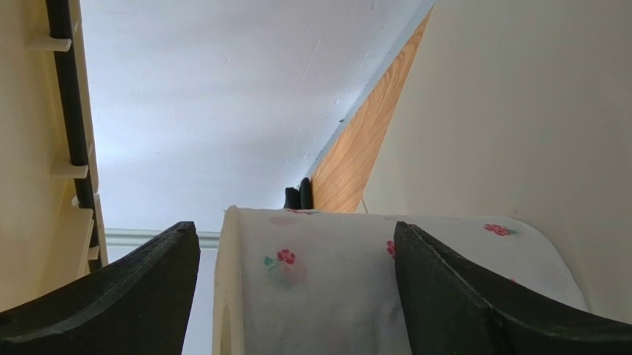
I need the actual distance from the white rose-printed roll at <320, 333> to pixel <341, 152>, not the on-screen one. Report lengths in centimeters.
About 38.7 cm apart.
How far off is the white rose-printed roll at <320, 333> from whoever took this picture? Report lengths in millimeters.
Maybe 126 mm.
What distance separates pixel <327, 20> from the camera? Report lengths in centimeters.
Its depth is about 37.5 cm.
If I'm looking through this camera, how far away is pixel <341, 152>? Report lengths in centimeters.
Estimated at 50.6 cm.
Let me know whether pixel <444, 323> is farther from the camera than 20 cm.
No
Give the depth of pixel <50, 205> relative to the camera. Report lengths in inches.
It's about 9.9 in away.
